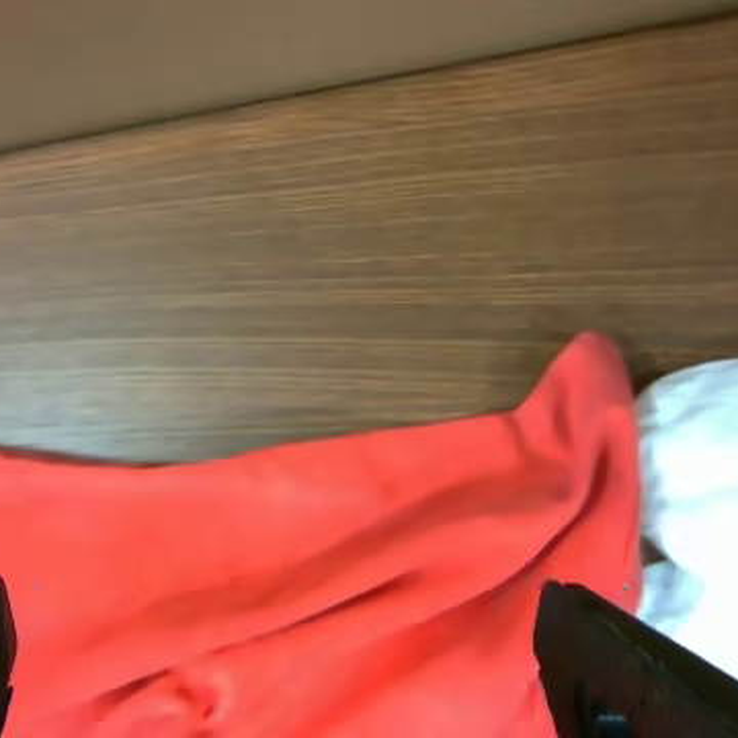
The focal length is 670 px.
Operator: Does the red cloth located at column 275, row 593 lie closer than 30 cm to the tips of the claw?
Robot: yes
